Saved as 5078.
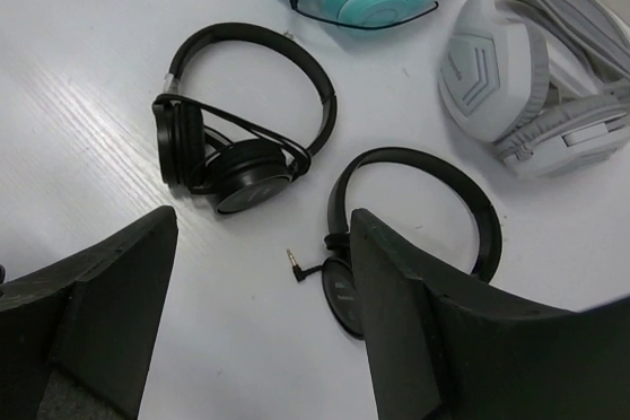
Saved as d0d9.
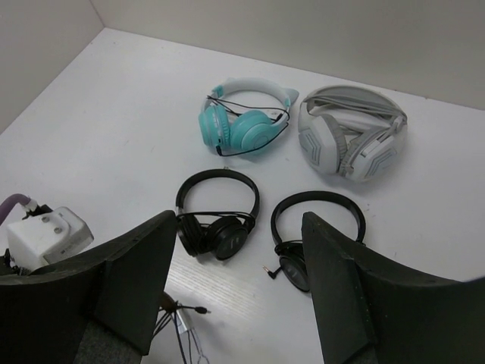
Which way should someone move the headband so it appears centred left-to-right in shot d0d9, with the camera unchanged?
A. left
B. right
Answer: A
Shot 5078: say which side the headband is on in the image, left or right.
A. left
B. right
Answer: B
